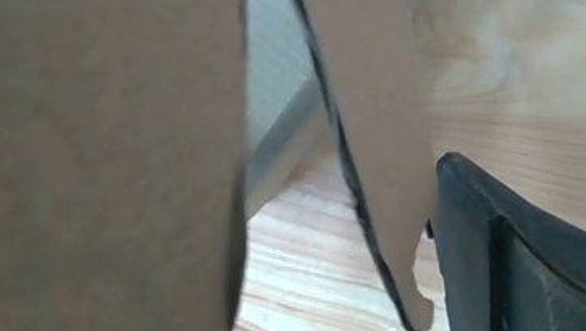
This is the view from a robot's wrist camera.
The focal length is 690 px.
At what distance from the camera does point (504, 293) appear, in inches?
4 in

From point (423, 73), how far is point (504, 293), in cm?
10 cm

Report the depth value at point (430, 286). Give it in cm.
20 cm

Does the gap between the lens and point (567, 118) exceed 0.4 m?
no

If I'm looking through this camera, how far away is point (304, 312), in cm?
22 cm

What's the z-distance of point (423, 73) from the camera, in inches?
7 in

